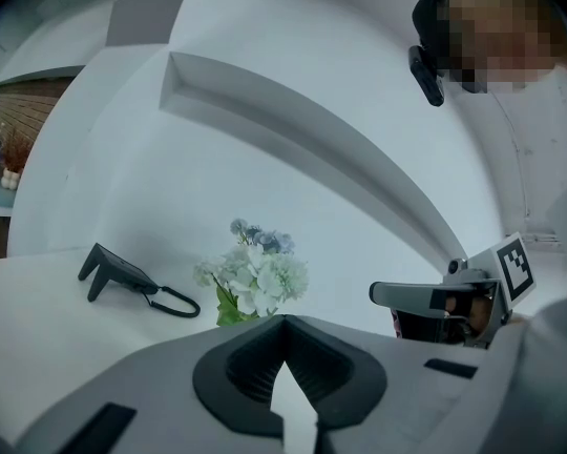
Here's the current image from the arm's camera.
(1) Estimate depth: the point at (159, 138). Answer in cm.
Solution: 44.2 cm
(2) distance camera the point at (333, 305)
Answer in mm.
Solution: 572 mm
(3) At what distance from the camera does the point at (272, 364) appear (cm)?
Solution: 8.2 cm
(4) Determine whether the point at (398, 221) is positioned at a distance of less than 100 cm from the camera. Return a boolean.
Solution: true
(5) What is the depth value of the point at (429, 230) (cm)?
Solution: 72.9 cm
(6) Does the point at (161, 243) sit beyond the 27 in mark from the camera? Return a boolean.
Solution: false
